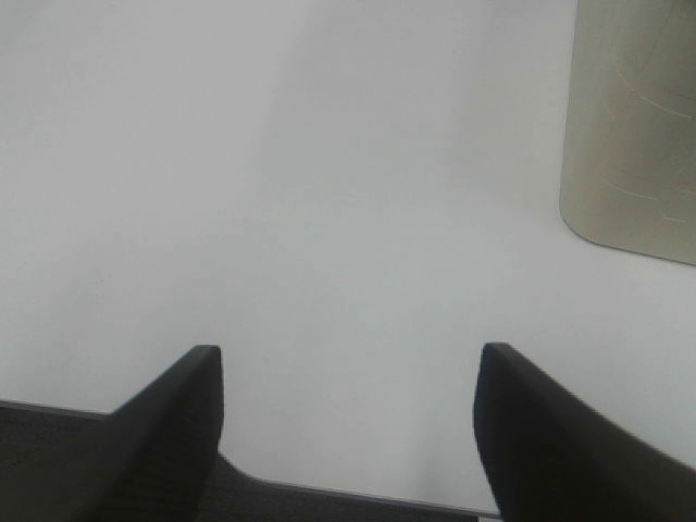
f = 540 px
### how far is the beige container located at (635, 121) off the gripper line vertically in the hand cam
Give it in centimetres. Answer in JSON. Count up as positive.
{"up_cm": 2.8}

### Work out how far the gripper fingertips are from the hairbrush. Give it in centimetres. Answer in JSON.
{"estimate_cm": null}

